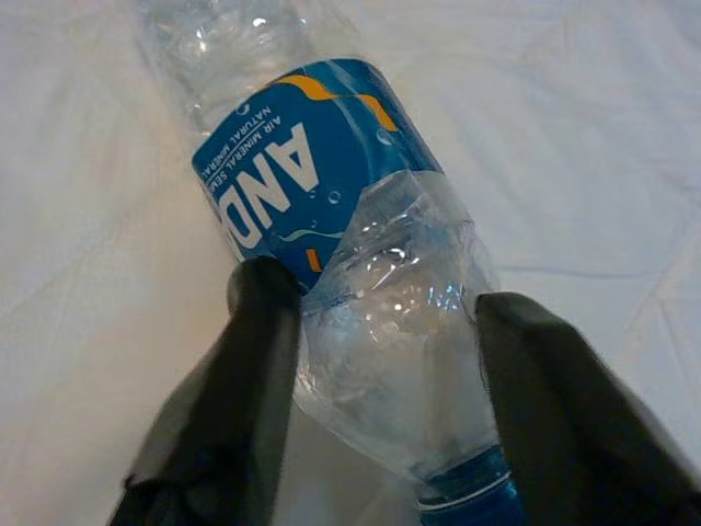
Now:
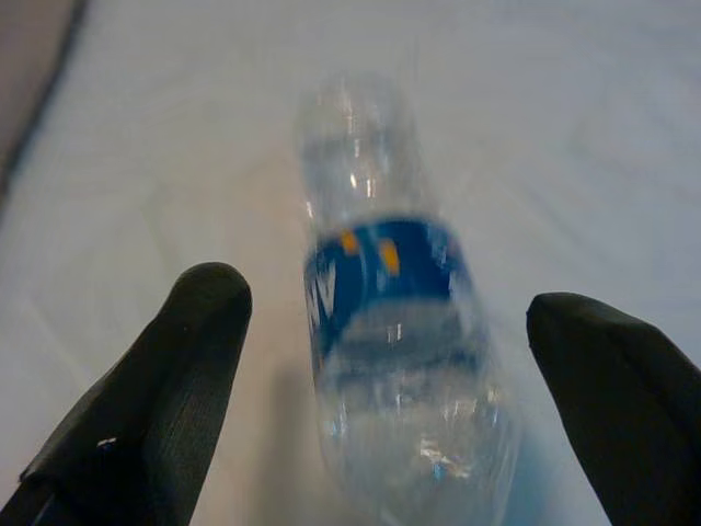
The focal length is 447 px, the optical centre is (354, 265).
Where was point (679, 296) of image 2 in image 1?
[585, 261]
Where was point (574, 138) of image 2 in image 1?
[508, 54]
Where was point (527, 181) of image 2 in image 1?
[440, 94]
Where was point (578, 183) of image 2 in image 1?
[501, 108]
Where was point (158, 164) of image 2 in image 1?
out of view
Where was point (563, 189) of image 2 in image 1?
[481, 111]
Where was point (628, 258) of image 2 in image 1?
[537, 207]
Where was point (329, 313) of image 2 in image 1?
moved
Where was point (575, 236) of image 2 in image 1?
[482, 170]
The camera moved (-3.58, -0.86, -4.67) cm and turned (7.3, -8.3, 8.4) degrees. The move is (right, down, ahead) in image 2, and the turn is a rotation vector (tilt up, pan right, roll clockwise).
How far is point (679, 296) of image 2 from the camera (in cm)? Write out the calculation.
Match in image 1: (585, 261)
Lens distortion: small
With the camera's turn undone = (585, 261) rotated by (-7.3, 8.3, -8.4) degrees = (676, 278)
Shift in y = 278 - 296 = -18 px
Pixels from centre = 278 - 265 = 13 px
Depth = (focal length * move down - pixels from centre * move ahead) / shift = (447 * (-0.86) - 13 * (-4.67)) / (-18) = (-384.42 - (-60.71)) / (-18) = -323.71 / (-18) = 18.0 cm
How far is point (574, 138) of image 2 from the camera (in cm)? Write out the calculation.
Match in image 1: (508, 54)
Lens distortion: small
With the camera's turn undone = (508, 54) rotated by (-7.3, 8.3, -8.4) degrees = (544, 86)
Shift in y = 86 - 138 = -52 px
Pixels from centre = 86 - 265 = -179 px
Depth = (focal length * move down - pixels from centre * move ahead) / shift = (447 * (-0.86) - (-179) * (-4.67)) / (-52) = (-384.42 - 835.93) / (-52) = -1220.35 / (-52) = 23.5 cm
